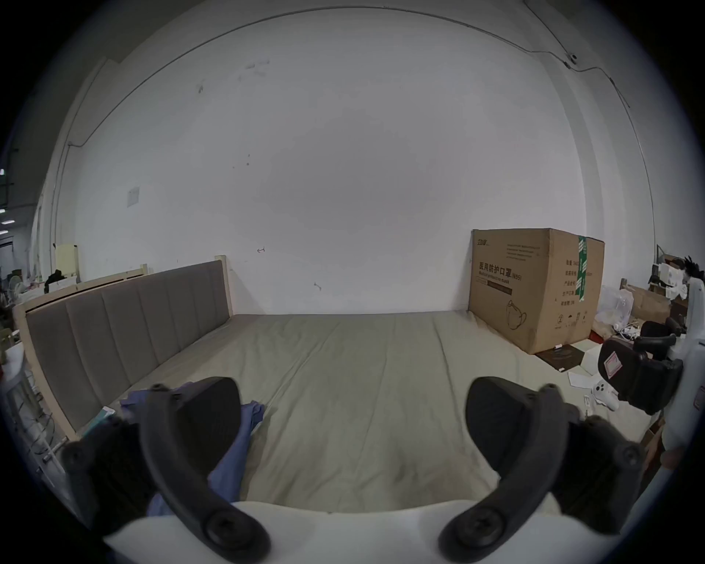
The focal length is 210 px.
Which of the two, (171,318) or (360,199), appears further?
(360,199)

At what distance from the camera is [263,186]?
1065 mm

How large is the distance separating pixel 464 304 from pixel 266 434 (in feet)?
4.07

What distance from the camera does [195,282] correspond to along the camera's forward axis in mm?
853

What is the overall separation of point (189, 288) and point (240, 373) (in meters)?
0.54

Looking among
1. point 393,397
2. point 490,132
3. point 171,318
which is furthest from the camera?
point 490,132

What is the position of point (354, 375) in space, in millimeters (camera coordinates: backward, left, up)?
(-618, -4, -293)

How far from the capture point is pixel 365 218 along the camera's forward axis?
3.614 feet

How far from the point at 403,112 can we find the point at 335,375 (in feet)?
4.55

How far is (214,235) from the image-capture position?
1.12m

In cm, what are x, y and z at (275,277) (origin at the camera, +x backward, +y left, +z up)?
(-117.3, 45.5, 3.5)

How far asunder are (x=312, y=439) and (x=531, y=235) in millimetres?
993

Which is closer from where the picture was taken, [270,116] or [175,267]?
[270,116]

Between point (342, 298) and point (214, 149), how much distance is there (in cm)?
132.2

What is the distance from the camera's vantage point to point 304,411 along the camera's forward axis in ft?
1.51

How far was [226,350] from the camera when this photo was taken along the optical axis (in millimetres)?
743

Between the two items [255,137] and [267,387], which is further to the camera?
[255,137]

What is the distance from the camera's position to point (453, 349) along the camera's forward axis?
0.73 m

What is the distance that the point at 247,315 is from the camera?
3.858ft

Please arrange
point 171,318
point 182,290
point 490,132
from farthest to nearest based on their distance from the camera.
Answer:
point 490,132 > point 182,290 > point 171,318

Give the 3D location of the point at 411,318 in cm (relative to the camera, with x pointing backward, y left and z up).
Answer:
(-108.8, -31.8, -19.0)

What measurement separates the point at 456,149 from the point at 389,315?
1078 mm

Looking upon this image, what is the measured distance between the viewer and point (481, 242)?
1.03 metres
